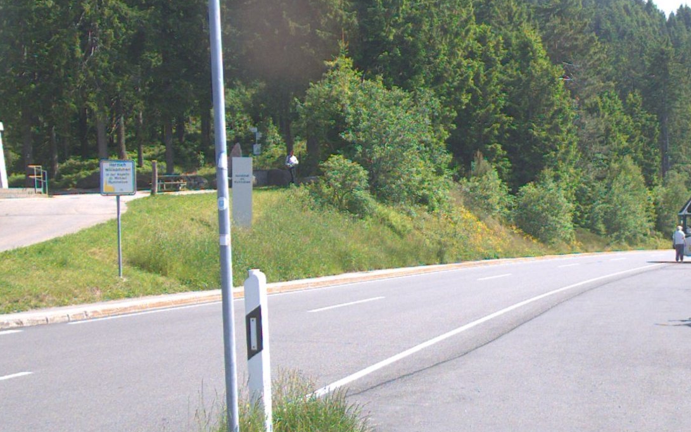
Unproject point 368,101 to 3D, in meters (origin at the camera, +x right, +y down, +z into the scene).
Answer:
(1.10, -5.25, 49.24)

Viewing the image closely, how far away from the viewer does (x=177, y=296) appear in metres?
23.2

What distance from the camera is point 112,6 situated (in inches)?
2451

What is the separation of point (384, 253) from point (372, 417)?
3356 cm

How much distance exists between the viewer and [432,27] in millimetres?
59229

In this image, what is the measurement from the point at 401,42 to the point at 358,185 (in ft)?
57.7

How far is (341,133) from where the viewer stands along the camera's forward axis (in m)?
49.5

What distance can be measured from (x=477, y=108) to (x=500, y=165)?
4422mm

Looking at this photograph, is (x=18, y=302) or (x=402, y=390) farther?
(x=18, y=302)

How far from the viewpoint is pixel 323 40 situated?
183ft

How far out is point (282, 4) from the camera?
205ft

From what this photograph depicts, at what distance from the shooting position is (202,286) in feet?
89.5

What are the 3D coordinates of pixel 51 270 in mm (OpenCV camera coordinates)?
(-6582, 1164, 23852)

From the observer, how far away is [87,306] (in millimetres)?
22138

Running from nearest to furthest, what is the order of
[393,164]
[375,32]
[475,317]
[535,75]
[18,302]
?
1. [475,317]
2. [18,302]
3. [393,164]
4. [375,32]
5. [535,75]

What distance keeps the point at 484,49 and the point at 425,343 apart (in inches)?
2684

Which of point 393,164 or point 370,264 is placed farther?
point 393,164

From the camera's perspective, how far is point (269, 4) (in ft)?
206

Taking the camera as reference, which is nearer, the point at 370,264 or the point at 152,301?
the point at 152,301

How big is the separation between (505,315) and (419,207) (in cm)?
3602

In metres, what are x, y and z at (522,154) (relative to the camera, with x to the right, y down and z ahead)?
(13.14, -4.33, 75.28)

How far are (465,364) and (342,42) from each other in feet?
154

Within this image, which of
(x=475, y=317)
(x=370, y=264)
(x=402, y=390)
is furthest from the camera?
(x=370, y=264)
